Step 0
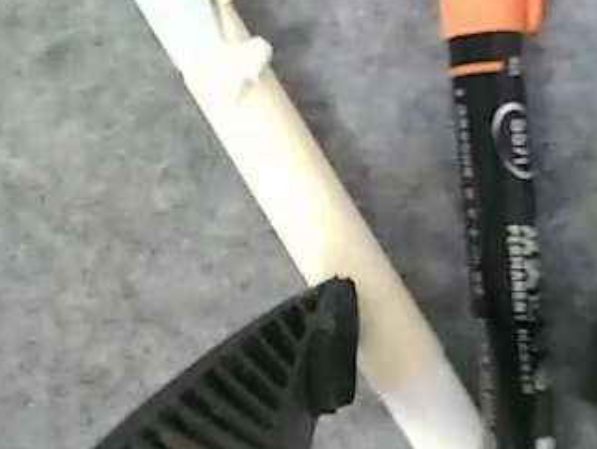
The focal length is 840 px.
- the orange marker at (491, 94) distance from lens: 12 cm
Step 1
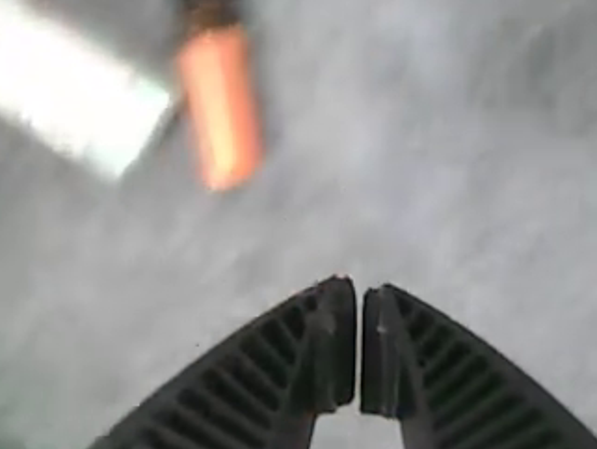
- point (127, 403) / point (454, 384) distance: 10 cm
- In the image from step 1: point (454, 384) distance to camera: 11 cm
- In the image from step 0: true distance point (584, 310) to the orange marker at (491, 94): 4 cm
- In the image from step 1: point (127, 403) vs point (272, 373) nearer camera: point (272, 373)
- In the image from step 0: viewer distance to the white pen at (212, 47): 13 cm
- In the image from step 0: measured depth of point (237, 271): 14 cm
